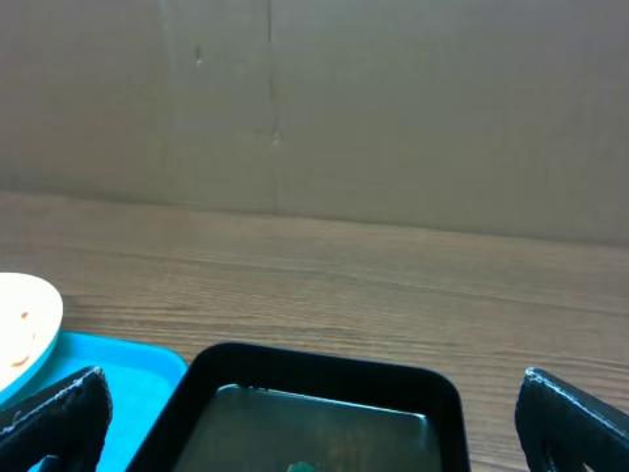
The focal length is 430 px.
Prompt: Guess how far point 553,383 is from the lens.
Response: 3.3 inches

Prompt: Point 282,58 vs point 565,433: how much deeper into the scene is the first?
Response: 18.5 inches

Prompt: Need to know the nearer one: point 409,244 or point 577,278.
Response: point 577,278

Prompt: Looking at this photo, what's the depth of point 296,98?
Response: 22.3 inches

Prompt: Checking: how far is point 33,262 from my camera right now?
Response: 20.2 inches

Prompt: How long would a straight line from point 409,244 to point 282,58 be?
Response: 11.6 inches

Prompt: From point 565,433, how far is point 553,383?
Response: 0.4 inches

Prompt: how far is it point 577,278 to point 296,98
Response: 16.1 inches

